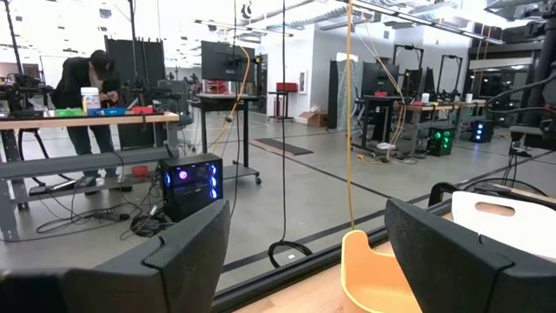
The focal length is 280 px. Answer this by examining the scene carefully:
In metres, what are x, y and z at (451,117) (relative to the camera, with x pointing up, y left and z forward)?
(0.550, -2.270, 3.708)

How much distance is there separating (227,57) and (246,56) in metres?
0.155

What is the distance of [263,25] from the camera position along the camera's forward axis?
464.4cm

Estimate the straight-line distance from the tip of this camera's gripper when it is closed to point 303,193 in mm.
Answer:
2486

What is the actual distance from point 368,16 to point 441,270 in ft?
16.232

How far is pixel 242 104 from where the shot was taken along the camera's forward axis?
2.460 meters

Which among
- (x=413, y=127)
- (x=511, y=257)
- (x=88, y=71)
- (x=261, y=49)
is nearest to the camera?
(x=511, y=257)

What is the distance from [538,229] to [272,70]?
4.778 meters

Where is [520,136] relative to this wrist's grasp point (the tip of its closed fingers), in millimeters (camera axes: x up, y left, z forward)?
(89, -745, 764)

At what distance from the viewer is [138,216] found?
216.3cm

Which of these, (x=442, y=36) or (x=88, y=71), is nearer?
(x=88, y=71)

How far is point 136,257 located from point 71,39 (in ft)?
14.793

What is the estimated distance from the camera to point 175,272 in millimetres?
64

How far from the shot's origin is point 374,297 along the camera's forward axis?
0.348 m

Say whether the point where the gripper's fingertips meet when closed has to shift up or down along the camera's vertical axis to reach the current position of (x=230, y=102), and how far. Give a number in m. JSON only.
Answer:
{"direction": "up", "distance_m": 0.501}

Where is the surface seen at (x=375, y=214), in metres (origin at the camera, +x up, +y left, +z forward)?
(-0.431, -0.746, 2.198)

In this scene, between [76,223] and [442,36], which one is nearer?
[76,223]

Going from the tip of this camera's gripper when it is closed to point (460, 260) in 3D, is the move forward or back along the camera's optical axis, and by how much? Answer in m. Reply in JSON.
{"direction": "back", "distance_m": 0.042}

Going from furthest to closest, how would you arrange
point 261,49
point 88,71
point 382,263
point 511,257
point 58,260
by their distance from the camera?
point 261,49 → point 88,71 → point 58,260 → point 382,263 → point 511,257

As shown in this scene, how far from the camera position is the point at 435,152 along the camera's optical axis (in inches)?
143.36

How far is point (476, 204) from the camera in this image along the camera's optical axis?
482mm

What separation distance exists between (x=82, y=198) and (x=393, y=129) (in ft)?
11.581

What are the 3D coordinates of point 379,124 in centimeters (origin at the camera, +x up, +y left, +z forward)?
(45.6, -130.6, 371.3)

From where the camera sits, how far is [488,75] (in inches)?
156.21

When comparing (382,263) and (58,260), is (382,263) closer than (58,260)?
Yes

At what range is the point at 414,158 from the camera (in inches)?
138.55

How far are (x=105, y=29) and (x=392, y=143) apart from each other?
13.009 feet
